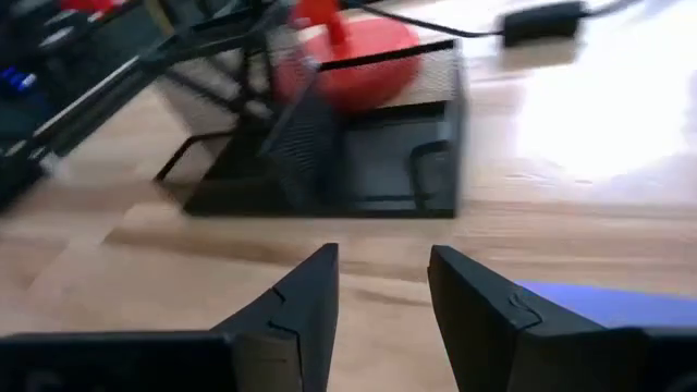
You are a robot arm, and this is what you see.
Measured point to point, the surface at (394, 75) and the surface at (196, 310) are 22.6 cm apart.
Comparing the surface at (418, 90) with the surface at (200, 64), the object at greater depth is the surface at (418, 90).
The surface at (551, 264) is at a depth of 16.1 cm.
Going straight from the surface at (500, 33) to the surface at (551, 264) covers 21.2 cm.
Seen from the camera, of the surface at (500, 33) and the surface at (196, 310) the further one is the surface at (500, 33).
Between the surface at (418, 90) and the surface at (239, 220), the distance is 17.6 cm.
